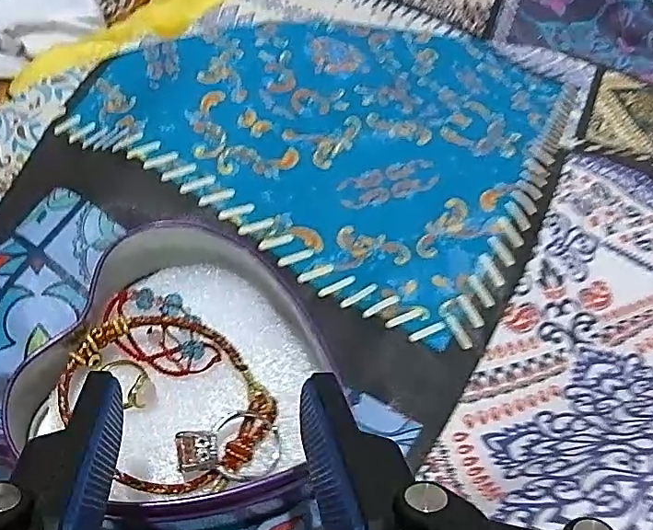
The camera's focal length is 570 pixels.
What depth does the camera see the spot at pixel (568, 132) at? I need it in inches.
12.1in
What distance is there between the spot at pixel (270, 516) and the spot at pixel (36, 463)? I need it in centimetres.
10.1cm
